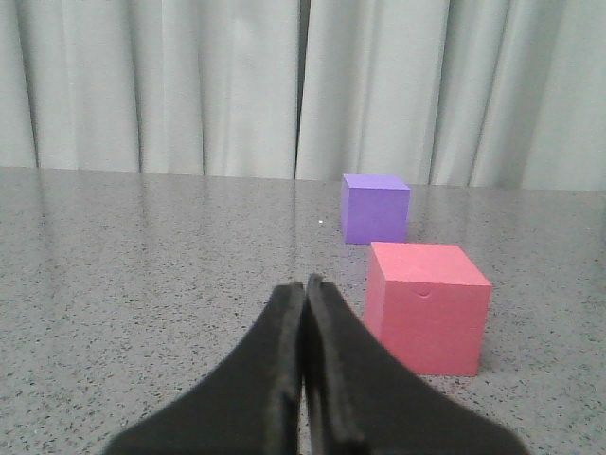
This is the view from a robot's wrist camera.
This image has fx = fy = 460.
Operator: Find the depth of the point at 222,263.
Robot: 417 mm.
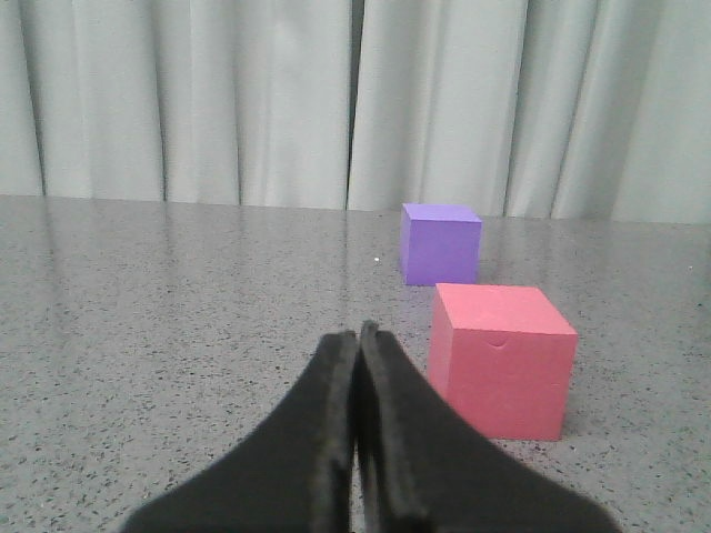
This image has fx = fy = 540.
Operator: Find the depth of the point at 417,408.
Robot: 84 mm.
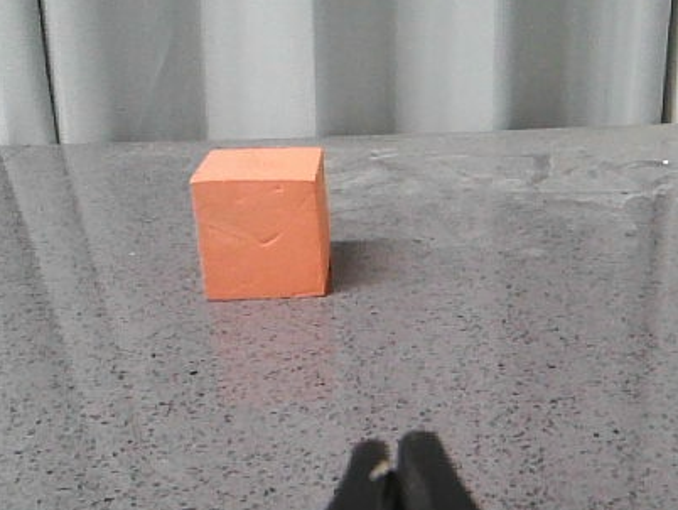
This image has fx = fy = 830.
Operator: Find the depth of the point at 209,407.
Robot: 324 mm.
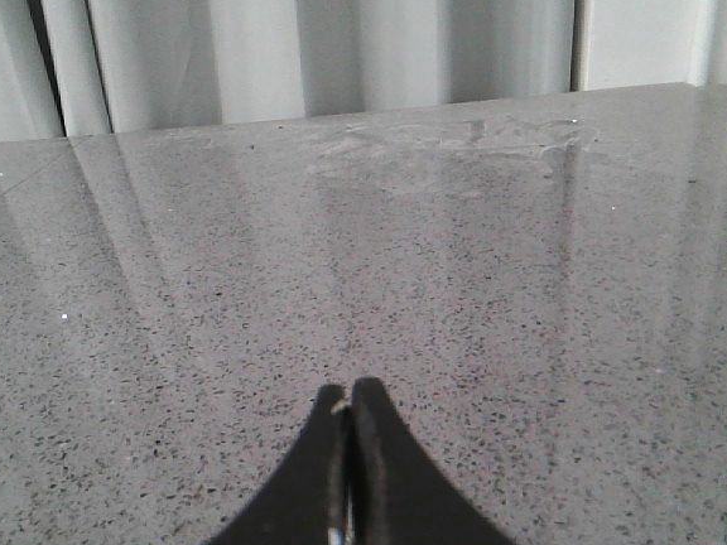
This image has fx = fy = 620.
Operator: Find the depth of the point at 432,329.
Robot: 294 mm.
